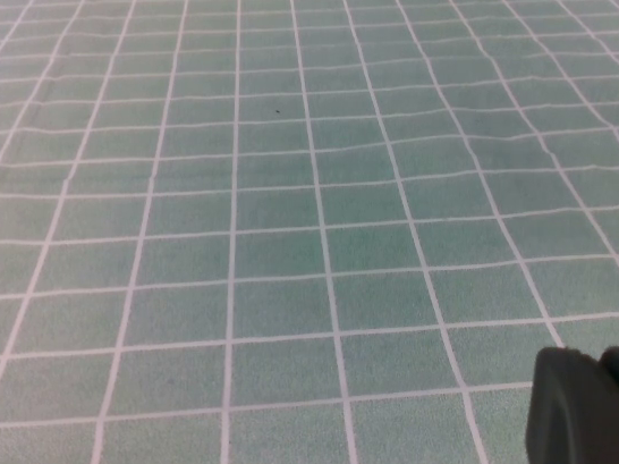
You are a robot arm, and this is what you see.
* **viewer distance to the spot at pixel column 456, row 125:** 411 mm
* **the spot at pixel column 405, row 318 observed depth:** 287 mm
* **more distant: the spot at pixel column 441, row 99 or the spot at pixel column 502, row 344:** the spot at pixel column 441, row 99
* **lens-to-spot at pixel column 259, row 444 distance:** 240 mm
